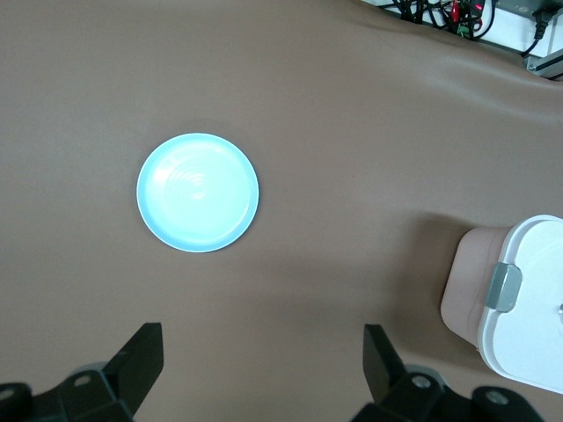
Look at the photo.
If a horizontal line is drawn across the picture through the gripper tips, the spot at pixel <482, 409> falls below it.
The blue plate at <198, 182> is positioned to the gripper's left.
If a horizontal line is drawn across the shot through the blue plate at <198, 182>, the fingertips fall below it.
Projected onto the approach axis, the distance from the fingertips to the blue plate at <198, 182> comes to 38.7cm.
